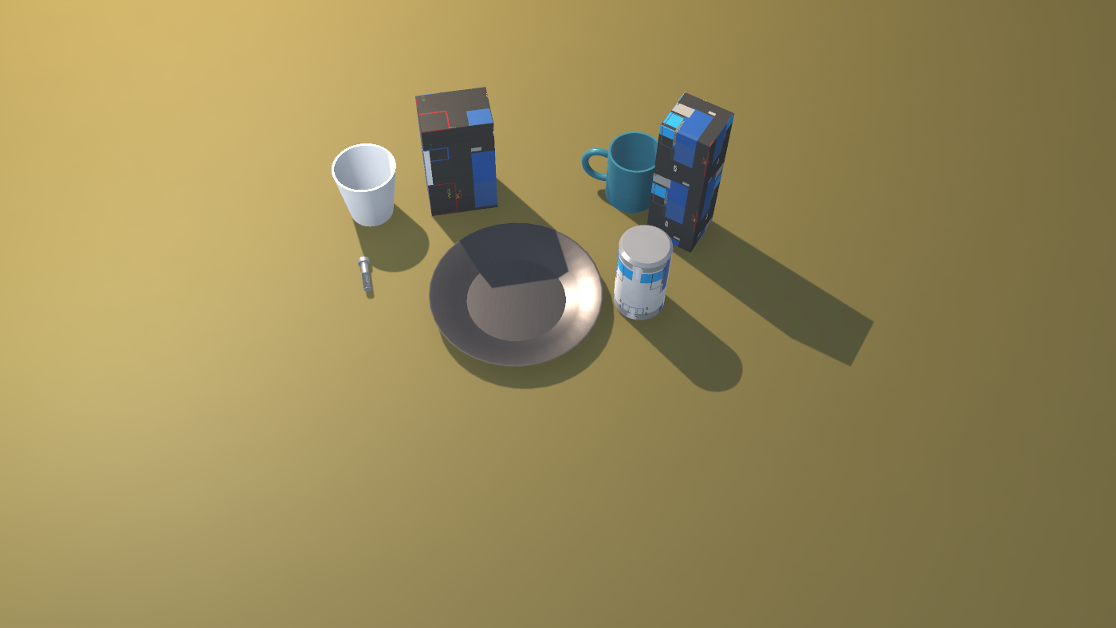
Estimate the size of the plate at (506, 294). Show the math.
True size ≈ 22.4 cm
Edge pixels: (429, 294), (603, 294)
Size in the image = 603 − 429 = 174 px
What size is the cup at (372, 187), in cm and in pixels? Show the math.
True size ≈ 10.6 cm
Edge pixels: (353, 146), (387, 219)
Size in the image = √((387 − 353)² + (219 − 146)²) = 81 px
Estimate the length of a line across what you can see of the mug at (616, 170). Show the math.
True size ≈ 9.7 cm
Edge pixels: (612, 205), (621, 134)
Size in the image = √((621 − 612)² + (205 − 134)²) = 72 px
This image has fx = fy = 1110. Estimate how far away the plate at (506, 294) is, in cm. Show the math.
Distance = focal length × true size ÷ size in the image = 1110 × 22.4 ÷ 174 = 142.9 cm
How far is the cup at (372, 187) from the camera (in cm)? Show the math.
Distance = focal length × true size ÷ size in the image = 1110 × 10.6 ÷ 81 = 145.3 cm
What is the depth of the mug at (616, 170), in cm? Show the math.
Distance = focal length × true size ÷ size in the image = 1110 × 9.7 ÷ 72 = 149.5 cm
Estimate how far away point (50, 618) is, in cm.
120.3
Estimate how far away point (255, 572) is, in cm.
123.5
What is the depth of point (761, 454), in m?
1.325
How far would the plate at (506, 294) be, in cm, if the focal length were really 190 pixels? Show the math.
Distance = focal length × true size ÷ size in the image = 190 × 22.4 ÷ 174 = 24.5 cm
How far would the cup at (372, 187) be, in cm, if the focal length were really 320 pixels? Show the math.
Distance = focal length × true size ÷ size in the image = 320 × 10.6 ÷ 81 = 41.9 cm
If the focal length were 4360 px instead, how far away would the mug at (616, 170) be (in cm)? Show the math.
Distance = focal length × true size ÷ size in the image = 4360 × 9.7 ÷ 72 = 587.4 cm
